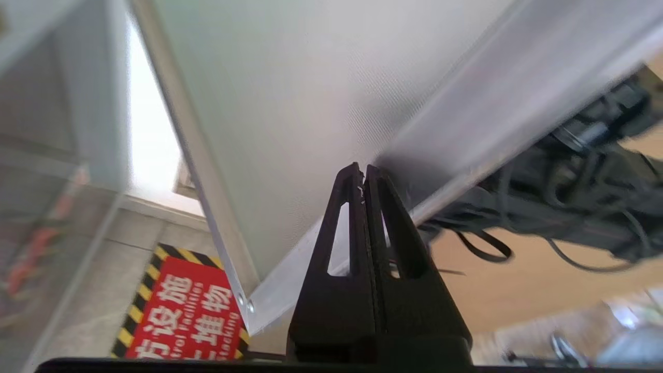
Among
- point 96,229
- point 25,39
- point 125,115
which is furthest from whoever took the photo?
point 96,229

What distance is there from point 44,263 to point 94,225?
249 millimetres

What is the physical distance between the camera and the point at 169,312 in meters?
1.298

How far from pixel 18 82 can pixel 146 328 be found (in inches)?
42.70

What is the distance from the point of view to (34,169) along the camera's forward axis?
20.37 inches

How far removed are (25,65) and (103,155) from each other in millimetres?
423

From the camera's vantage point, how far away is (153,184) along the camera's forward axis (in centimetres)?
101.7

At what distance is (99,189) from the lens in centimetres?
84.5

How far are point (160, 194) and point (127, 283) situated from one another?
45.6 centimetres

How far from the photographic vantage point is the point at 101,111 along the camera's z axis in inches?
27.43

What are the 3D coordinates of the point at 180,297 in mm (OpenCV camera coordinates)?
(-617, 429, 1348)

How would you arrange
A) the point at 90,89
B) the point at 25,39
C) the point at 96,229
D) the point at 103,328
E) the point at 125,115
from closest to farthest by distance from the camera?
the point at 25,39
the point at 90,89
the point at 125,115
the point at 96,229
the point at 103,328

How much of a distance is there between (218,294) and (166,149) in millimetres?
761

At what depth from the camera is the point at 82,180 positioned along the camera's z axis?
712 mm

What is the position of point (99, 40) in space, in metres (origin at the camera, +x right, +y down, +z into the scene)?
(-0.410, -0.256, 0.587)

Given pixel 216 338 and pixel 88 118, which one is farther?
pixel 216 338

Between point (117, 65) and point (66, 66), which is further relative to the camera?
point (117, 65)

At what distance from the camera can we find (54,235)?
2.236ft

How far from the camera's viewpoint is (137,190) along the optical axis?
1043 millimetres

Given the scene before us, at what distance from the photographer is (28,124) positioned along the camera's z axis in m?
0.459

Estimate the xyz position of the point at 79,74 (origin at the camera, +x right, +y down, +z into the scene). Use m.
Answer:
(-0.419, -0.185, 0.555)

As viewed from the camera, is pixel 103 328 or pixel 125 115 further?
pixel 103 328

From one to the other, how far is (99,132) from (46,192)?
0.608 feet
